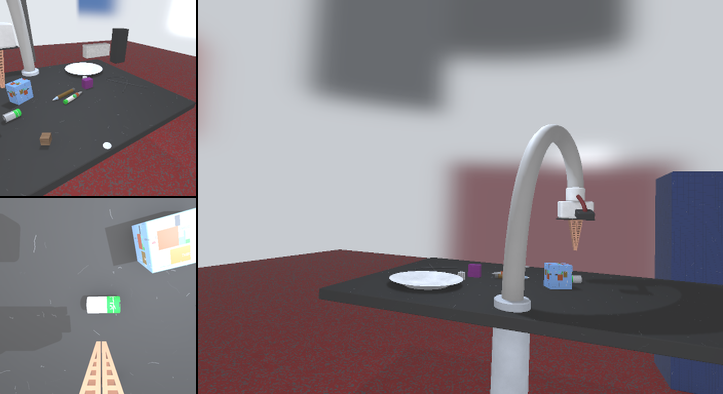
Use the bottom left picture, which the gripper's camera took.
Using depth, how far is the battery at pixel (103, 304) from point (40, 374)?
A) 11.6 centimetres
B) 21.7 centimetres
B)
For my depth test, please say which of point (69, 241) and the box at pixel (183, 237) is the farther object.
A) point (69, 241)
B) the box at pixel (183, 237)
A)
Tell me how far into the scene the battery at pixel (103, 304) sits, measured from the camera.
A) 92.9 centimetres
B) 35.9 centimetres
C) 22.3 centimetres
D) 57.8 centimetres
C)
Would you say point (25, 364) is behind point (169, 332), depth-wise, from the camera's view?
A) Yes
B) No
A)
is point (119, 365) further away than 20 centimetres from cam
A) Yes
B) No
A)
